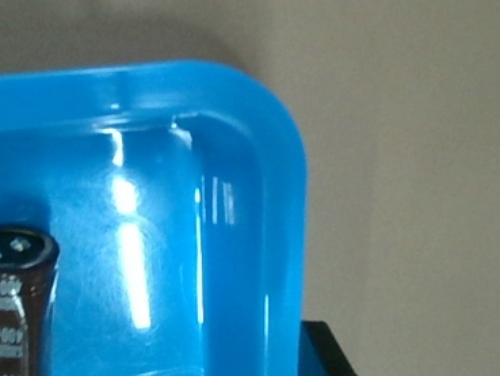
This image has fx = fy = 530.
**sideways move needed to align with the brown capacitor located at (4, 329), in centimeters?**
3.7 centimeters to the left.

